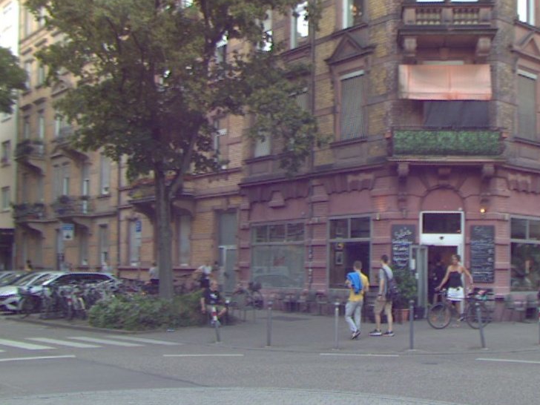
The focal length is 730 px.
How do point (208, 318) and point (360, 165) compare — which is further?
point (360, 165)

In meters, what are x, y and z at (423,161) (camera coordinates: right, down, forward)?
(4.55, -1.17, 21.36)

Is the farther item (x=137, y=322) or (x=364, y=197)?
(x=364, y=197)

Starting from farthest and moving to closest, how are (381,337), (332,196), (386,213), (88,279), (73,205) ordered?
(73,205), (88,279), (332,196), (386,213), (381,337)

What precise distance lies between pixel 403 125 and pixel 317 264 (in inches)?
217

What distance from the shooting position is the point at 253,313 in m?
22.3

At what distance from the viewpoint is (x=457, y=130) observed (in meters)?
20.6

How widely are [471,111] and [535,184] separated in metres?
3.78

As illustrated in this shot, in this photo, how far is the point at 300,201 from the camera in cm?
2496

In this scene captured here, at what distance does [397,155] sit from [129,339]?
910 cm

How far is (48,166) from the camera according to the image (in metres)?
43.1

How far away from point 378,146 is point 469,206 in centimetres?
317

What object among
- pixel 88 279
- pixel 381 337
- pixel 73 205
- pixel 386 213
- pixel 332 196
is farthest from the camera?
pixel 73 205

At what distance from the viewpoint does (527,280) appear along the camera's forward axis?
2212 centimetres

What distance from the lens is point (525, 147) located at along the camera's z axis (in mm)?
22266

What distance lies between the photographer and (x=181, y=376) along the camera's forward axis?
9810mm

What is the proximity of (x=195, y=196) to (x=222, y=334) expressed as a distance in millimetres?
13390

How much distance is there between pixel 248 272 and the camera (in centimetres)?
2717

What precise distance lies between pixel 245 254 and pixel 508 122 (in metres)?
10.7

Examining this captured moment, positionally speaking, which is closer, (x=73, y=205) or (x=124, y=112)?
(x=124, y=112)

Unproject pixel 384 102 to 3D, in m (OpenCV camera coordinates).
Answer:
(3.42, -2.85, 21.81)

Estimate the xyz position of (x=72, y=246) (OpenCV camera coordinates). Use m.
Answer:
(-10.57, 2.34, 40.14)

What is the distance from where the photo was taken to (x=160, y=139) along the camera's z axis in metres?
22.1
